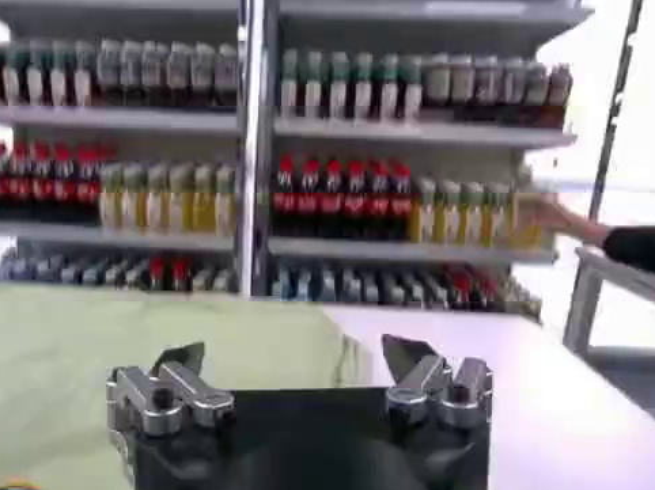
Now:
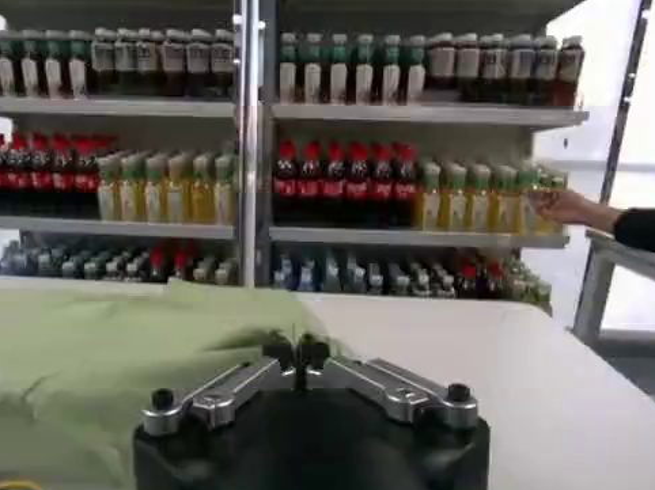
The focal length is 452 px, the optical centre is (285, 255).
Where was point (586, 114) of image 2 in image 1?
[574, 136]
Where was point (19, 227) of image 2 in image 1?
[17, 235]
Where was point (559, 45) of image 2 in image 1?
[549, 70]
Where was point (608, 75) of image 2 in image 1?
[594, 100]
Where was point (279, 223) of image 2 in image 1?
[277, 235]
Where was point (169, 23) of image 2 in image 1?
[173, 38]
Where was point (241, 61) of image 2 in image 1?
[244, 77]
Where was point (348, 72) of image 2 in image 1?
[347, 90]
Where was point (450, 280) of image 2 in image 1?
[444, 293]
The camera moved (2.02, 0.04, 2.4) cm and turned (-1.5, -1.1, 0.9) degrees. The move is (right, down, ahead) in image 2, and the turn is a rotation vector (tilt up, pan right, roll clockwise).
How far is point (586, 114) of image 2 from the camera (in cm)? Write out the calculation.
In image 1: (574, 136)
Lens distortion: small
Corrected for the turn = (574, 136) rotated by (1.5, 1.1, -0.9) degrees = (587, 117)
Parallax in y = 117 - 114 = 3 px, too small to triangulate
Depth ~ 128.2 cm
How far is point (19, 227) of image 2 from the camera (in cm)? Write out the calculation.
In image 1: (17, 235)
Lens distortion: small
Corrected for the turn = (17, 235) rotated by (1.5, 1.1, -0.9) degrees = (28, 228)
Parallax in x = 28 - 19 = 9 px, too small to triangulate
Depth ~ 140.2 cm
